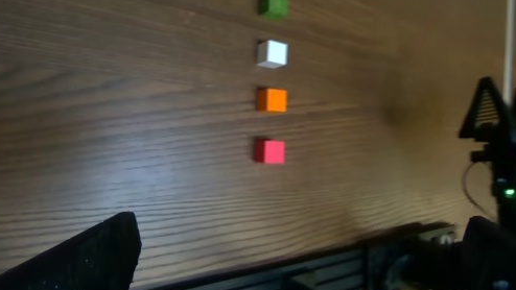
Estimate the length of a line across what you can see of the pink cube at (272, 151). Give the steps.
Actual span ≈ 3.5 cm
Edge pixels: (255, 151), (284, 151)
Apparent span = 284 - 255 = 29 px
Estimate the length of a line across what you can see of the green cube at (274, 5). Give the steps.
Actual span ≈ 3.4 cm
Edge pixels: (260, 5), (287, 5)
Apparent span = 287 - 260 = 27 px
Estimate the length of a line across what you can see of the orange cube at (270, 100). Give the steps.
Actual span ≈ 3.5 cm
Edge pixels: (257, 100), (286, 100)
Apparent span = 286 - 257 = 29 px
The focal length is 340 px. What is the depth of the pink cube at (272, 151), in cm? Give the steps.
Distance = focal length * actual span / apparent span = 340 * 3.5 / 29 = 41.0 cm
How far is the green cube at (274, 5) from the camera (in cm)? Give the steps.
Distance = focal length * actual span / apparent span = 340 * 3.4 / 27 = 42.8 cm
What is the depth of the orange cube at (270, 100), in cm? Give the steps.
Distance = focal length * actual span / apparent span = 340 * 3.5 / 29 = 41.0 cm
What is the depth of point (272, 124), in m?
0.422
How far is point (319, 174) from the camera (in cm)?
45.9
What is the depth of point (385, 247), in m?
0.494
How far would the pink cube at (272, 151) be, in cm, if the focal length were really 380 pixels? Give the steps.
Distance = focal length * actual span / apparent span = 380 * 3.5 / 29 = 45.9 cm
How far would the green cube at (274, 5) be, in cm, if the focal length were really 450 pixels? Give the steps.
Distance = focal length * actual span / apparent span = 450 * 3.4 / 27 = 56.7 cm
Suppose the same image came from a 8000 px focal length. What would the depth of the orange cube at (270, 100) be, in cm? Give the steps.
Distance = focal length * actual span / apparent span = 8000 * 3.5 / 29 = 965.5 cm
